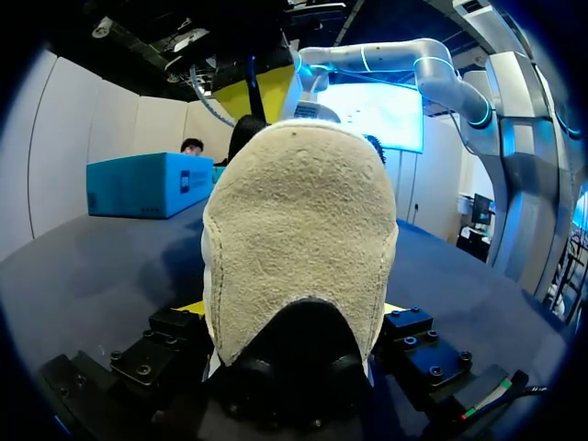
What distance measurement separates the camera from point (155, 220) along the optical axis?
1.091 feet

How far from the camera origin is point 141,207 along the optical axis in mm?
330

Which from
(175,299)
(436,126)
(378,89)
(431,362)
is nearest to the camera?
(431,362)

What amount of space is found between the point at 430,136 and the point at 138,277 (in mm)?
2947

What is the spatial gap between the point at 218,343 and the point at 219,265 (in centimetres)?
2.9

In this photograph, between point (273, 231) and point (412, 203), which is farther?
point (412, 203)

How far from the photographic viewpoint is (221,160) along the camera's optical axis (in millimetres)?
2353

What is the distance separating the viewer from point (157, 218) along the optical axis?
0.343m

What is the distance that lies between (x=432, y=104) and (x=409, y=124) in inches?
68.41

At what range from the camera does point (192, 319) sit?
0.064 metres

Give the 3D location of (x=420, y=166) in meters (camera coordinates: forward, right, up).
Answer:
(2.035, 1.653, 0.751)

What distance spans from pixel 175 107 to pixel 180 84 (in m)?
2.381

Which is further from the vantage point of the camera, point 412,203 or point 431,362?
point 412,203

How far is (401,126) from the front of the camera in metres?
1.322

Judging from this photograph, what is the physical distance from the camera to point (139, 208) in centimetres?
32.9

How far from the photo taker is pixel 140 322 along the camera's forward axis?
0.099 m

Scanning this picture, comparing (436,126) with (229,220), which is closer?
(229,220)

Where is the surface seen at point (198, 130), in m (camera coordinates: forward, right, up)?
(2.283, -1.318, 1.340)

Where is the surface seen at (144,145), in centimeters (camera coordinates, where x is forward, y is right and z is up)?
(178.8, -187.5, 100.8)

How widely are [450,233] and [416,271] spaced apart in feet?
9.635

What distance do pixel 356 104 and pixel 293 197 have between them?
1917 millimetres

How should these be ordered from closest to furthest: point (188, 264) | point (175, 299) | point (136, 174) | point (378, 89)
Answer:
point (175, 299)
point (188, 264)
point (136, 174)
point (378, 89)

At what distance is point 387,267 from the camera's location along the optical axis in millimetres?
58
